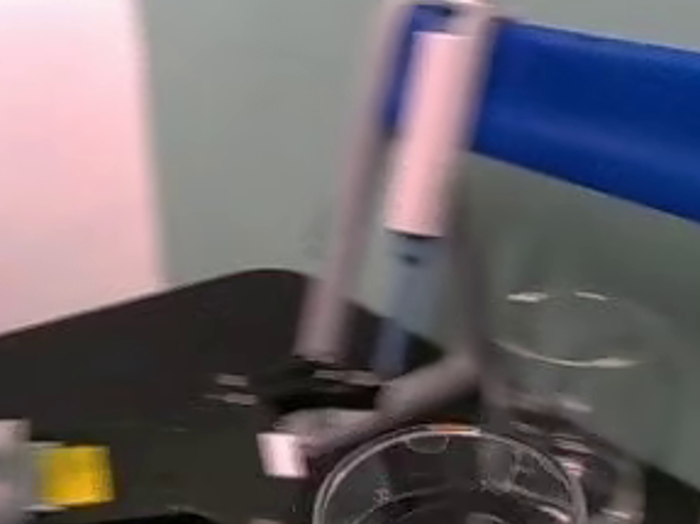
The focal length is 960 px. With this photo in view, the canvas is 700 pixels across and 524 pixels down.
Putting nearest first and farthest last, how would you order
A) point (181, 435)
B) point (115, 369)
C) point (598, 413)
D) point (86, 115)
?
point (181, 435)
point (598, 413)
point (115, 369)
point (86, 115)

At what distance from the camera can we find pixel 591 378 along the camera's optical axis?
45.7 centimetres

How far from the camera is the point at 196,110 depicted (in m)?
0.967

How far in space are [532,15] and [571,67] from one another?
0.148m

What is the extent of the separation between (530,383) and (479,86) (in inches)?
5.93

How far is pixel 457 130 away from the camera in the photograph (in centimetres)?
48.2

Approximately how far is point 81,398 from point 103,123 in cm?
45.7

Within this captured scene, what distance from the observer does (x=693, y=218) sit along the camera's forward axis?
39.4 centimetres

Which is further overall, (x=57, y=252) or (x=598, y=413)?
(x=57, y=252)

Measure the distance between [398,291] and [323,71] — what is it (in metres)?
0.312

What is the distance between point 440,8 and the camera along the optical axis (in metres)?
0.477

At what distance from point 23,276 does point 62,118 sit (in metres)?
0.177

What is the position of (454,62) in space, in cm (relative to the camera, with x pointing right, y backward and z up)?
(5.2, -47.1, 9.8)

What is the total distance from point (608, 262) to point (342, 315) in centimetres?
16.4

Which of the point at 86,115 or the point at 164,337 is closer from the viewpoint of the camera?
the point at 164,337

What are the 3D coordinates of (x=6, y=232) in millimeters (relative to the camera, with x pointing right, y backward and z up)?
(-356, -1021, 30)

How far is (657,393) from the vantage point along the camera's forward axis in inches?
22.28

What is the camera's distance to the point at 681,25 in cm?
49.5

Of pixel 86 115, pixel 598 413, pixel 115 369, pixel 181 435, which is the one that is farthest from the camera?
pixel 86 115

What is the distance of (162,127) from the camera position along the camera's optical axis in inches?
40.99

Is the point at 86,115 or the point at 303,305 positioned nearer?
the point at 303,305

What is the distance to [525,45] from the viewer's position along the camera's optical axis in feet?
1.515

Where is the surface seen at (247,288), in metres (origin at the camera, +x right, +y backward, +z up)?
(-0.085, -0.818, -0.023)
